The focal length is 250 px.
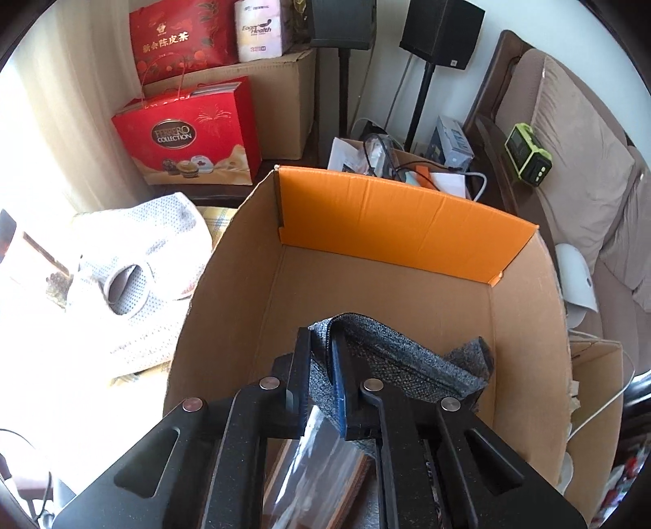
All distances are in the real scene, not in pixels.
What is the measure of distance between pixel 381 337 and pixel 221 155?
49.3 cm

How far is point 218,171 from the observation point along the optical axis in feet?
1.625

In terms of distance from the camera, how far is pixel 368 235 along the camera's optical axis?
0.692ft

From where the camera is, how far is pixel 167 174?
1.636 ft

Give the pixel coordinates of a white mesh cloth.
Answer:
(134, 243)

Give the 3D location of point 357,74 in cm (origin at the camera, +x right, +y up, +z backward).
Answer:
(12.1, 60.7, -59.9)

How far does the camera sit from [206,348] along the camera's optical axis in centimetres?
13.3

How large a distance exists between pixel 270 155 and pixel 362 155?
0.740 ft

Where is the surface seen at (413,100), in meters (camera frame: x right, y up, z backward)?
(0.305, 0.548, -0.634)

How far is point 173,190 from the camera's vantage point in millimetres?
528

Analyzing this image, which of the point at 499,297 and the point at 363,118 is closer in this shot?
the point at 499,297

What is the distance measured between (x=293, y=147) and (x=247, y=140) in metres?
0.133

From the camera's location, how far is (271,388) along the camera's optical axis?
7.5 centimetres

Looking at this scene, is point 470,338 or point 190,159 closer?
point 470,338

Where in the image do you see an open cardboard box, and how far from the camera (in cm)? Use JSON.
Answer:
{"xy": [227, 305], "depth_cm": 15.4}

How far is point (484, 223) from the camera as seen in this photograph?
0.172 m

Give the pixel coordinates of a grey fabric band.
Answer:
[407, 366]

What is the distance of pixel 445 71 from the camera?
0.532 m

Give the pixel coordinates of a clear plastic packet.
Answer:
(317, 468)

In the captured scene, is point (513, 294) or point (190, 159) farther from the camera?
point (190, 159)

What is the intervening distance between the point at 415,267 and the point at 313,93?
0.613 m

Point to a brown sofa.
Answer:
(577, 162)
